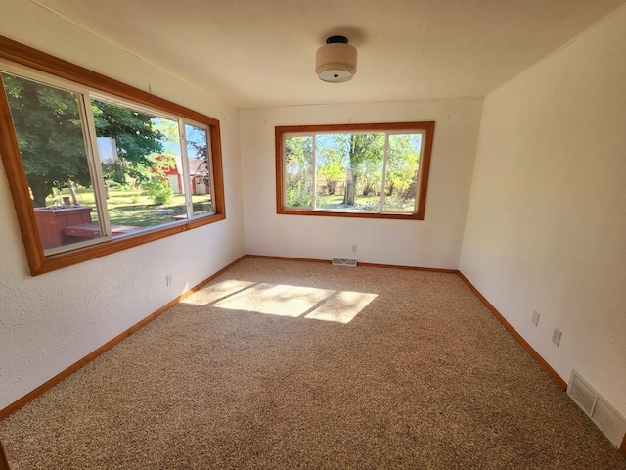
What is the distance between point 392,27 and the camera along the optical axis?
1.72m

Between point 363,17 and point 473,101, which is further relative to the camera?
point 473,101

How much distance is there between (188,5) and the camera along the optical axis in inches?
59.8

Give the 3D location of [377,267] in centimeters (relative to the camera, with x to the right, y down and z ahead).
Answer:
(98, 50, 398)

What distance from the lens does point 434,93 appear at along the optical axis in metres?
3.11

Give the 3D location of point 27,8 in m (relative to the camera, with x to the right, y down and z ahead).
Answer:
(-1.65, -1.31, 1.50)

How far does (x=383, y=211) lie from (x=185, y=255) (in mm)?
2754

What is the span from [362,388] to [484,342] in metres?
1.26

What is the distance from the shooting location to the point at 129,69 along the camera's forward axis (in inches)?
84.4

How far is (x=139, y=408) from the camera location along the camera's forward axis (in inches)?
62.3

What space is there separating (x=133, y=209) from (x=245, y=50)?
1705 millimetres

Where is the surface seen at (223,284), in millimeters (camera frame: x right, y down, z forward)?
(-1167, 644, 3377)

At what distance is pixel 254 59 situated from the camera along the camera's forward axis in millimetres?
2209

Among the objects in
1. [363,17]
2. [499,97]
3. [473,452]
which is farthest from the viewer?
[499,97]

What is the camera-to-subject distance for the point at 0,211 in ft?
4.75

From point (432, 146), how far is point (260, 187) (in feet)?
8.43

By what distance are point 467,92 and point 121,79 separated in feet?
11.6

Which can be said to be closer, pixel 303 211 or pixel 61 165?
pixel 61 165

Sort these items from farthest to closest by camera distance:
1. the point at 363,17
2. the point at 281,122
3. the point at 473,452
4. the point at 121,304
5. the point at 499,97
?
the point at 281,122 → the point at 499,97 → the point at 121,304 → the point at 363,17 → the point at 473,452

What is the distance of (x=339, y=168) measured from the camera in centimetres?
391

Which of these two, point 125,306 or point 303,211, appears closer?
point 125,306

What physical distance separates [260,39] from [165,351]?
2501mm

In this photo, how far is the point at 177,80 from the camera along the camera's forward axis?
2.68 m
